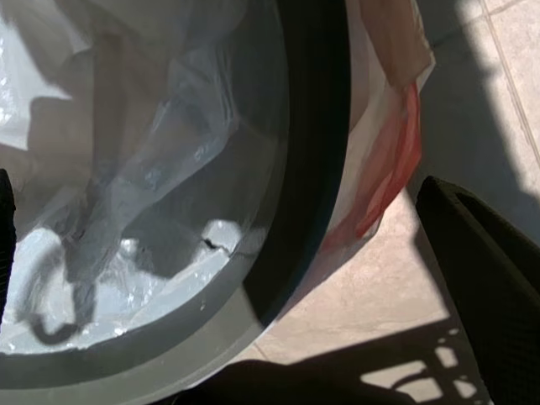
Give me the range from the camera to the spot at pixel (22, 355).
approx. 18 centimeters
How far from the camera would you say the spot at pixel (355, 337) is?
approx. 58 centimeters
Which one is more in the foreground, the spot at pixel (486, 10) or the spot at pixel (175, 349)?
the spot at pixel (175, 349)
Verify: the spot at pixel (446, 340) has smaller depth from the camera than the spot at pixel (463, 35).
no
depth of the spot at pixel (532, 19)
approx. 39 centimeters
